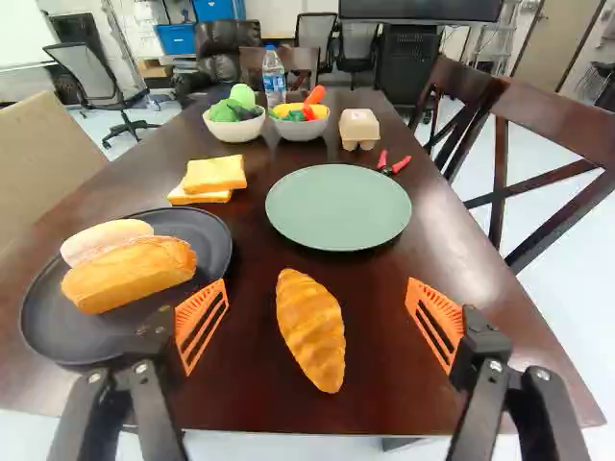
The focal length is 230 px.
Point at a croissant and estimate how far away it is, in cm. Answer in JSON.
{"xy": [311, 331], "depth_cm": 21.9}
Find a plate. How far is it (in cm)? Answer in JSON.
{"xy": [338, 206], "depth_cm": 42.5}
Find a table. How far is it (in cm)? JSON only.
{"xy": [259, 408], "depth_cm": 21.0}
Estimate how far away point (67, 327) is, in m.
0.257
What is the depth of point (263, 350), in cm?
24.7
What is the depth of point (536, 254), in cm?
52.5
